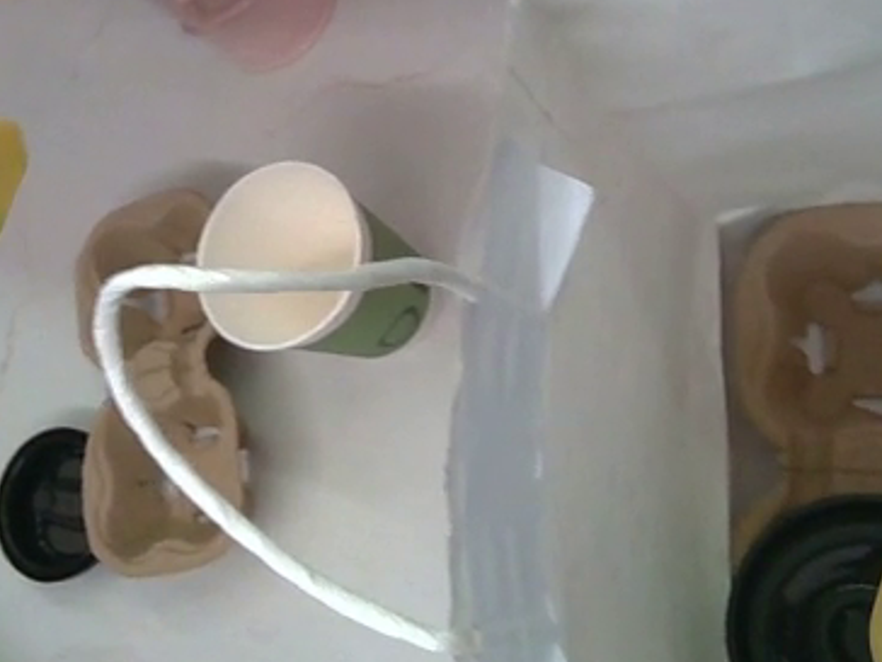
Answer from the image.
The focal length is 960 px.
Suppose a robot drags the black-lidded cup a little to the left. Relative to the image, is that away from the centre or toward the centre? Answer in JSON.
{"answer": "toward the centre"}

If objects were handed over in order from the top of the image to the bottom, which of the black-lidded cup or the cardboard carrier would be handed over last? Answer in JSON.
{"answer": "the black-lidded cup"}

If someone said the camera shows the cardboard carrier on the gripper's right, would you disagree or agree? Answer in JSON.
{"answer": "agree"}

